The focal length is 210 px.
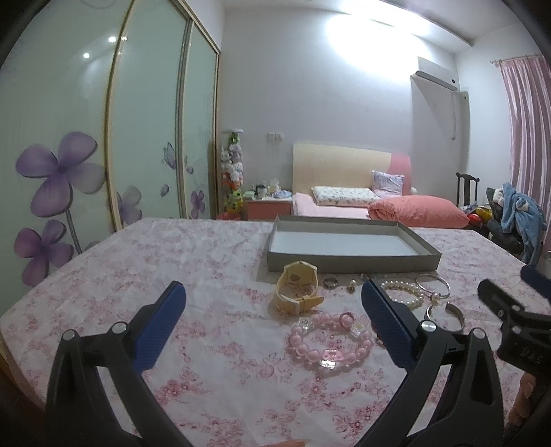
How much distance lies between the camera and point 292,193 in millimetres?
2288

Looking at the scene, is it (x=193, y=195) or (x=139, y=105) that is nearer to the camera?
(x=139, y=105)

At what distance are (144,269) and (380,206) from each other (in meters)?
1.516

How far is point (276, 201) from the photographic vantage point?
2062 millimetres

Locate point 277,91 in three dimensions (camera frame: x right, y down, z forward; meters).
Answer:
(0.027, -1.472, 2.037)

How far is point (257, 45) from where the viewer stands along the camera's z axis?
1.848 metres

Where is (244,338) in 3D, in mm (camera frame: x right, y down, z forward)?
(-32, 121, 199)

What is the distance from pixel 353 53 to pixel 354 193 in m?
1.783

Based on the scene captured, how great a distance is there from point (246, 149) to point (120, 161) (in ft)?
5.177

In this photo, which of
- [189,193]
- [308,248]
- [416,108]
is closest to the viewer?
[308,248]

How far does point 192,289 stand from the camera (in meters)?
0.274

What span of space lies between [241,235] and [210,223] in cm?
13.1

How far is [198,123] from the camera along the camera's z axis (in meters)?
1.728

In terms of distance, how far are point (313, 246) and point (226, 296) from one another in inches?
8.62

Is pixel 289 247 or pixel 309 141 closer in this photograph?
pixel 289 247

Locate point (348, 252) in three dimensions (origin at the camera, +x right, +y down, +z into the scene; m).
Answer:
(0.143, 0.057, 0.395)

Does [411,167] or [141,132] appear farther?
[411,167]

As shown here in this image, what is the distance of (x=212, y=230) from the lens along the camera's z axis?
0.506 metres

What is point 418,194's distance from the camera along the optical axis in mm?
2281

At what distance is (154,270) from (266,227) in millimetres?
292

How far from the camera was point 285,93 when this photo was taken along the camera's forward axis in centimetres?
204.1

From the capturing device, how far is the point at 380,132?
2.109 metres

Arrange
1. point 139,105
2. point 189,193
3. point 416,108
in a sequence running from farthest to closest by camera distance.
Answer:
point 416,108 → point 189,193 → point 139,105
